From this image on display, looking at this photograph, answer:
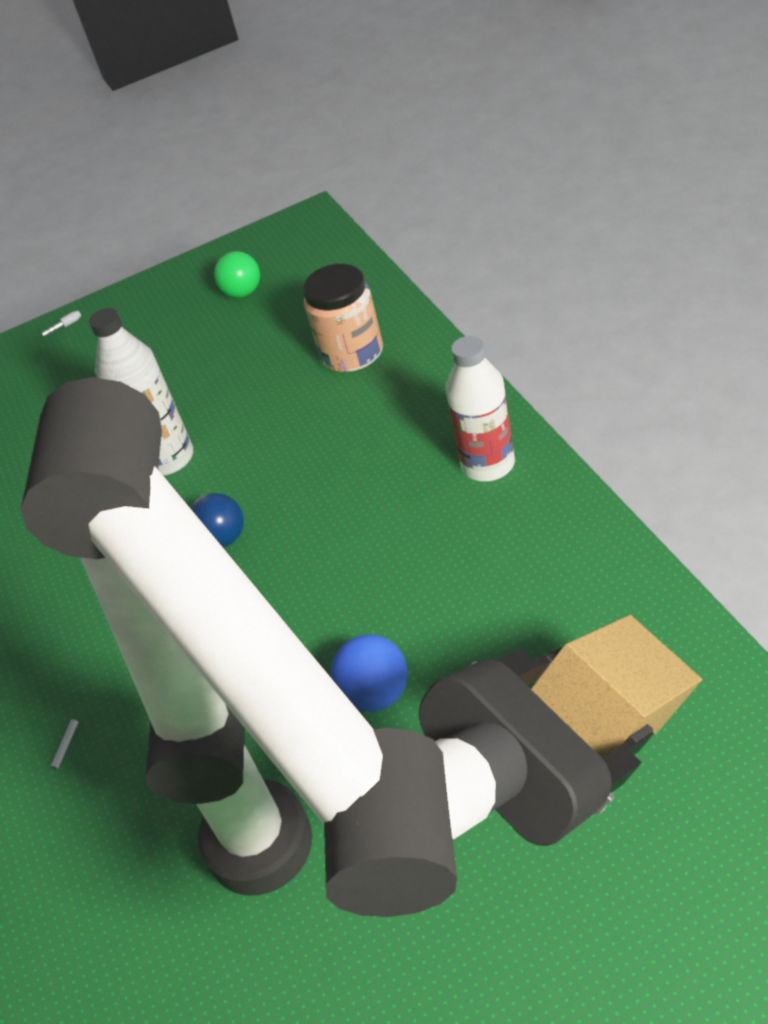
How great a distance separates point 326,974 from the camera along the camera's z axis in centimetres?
87.7

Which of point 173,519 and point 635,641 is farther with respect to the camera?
point 635,641

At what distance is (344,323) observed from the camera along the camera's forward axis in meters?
1.285

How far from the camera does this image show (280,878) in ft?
3.013

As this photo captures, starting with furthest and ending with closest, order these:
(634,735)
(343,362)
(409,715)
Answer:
(343,362) → (409,715) → (634,735)

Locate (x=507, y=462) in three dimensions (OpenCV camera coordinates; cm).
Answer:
(12.5, -5.0, 118.1)

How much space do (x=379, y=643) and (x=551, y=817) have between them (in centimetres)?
33.4

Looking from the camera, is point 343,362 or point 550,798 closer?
point 550,798

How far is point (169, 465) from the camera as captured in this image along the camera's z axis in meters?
1.275

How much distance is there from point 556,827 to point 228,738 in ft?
0.794

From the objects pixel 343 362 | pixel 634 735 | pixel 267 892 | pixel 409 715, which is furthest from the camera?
pixel 343 362

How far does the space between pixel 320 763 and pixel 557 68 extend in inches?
109.65

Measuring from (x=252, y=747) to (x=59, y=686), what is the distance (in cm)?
21.6

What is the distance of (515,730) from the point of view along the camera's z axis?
69.6 cm

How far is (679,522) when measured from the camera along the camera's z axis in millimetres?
1941

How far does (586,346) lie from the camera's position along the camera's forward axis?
7.474 feet

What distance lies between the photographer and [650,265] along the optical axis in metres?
2.409

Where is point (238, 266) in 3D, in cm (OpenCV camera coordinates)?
(-17.9, -30.3, 143.9)

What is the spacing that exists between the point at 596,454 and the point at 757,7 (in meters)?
1.656

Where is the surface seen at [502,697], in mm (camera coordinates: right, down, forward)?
(73, 114, 718)

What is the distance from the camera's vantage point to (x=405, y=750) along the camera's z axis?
1.994ft

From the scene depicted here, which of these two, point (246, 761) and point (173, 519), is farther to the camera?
point (246, 761)

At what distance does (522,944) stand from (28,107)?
3.207 metres
